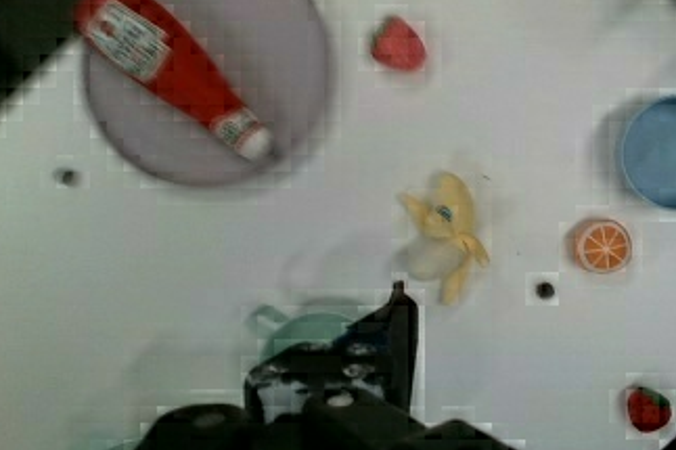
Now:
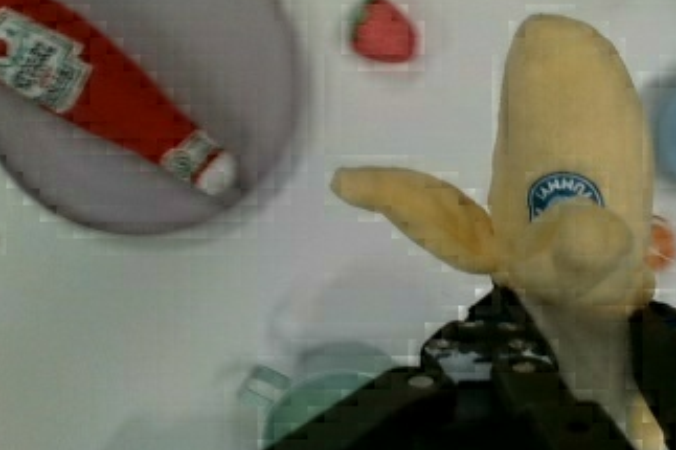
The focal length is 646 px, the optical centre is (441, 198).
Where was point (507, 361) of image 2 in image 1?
on the gripper
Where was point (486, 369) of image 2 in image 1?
on the gripper
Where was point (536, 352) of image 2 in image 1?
on the gripper
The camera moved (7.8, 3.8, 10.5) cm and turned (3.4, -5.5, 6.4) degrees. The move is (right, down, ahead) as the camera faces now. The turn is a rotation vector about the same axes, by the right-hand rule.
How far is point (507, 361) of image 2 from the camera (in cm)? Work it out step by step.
In image 1: it moves with the camera, so can't triangulate
Depth by eye ~ 11.6 cm
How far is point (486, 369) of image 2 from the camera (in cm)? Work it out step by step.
In image 1: it moves with the camera, so can't triangulate
Depth by eye ~ 11.7 cm
